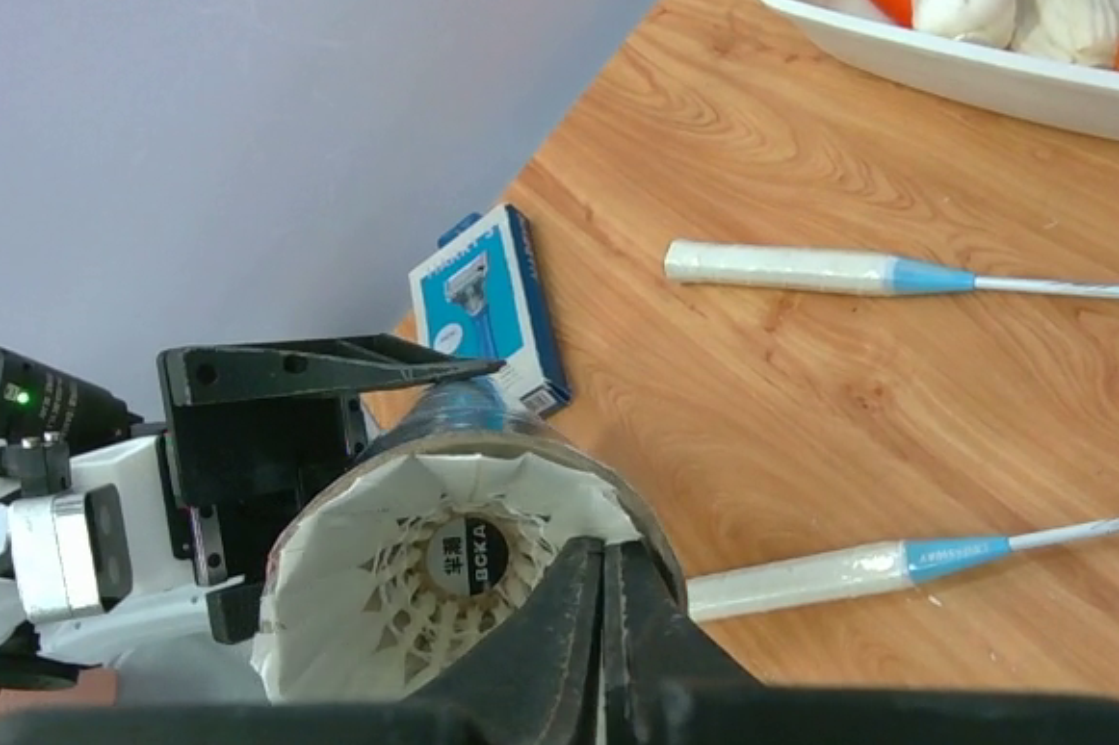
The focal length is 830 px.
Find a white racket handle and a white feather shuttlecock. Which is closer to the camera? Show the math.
White racket handle: pixel (863, 570), depth ~ 42.3 cm
White feather shuttlecock: pixel (347, 603), depth ~ 13.7 cm
Depths: 13.7 < 42.3
Closer: white feather shuttlecock
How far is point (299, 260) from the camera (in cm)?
74.6
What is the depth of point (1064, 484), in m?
0.409
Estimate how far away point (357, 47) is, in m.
0.664
